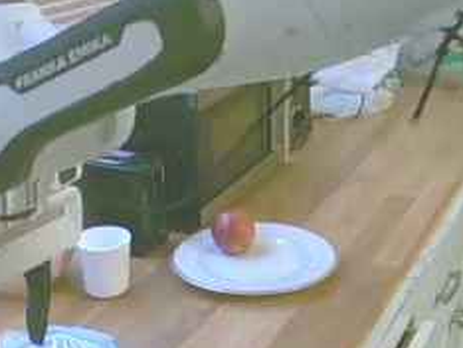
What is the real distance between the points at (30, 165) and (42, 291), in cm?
26.6
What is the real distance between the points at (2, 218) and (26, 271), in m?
0.098
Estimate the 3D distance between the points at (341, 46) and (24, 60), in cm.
20.8
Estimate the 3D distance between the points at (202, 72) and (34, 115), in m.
0.123
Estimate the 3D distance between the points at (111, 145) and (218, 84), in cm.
17.3
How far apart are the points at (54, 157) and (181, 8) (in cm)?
17.6
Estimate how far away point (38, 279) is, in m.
0.813
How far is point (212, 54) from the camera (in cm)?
47.6
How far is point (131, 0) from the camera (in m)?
0.481
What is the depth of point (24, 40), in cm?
64.8
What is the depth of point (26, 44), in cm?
64.8
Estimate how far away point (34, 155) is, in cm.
56.5
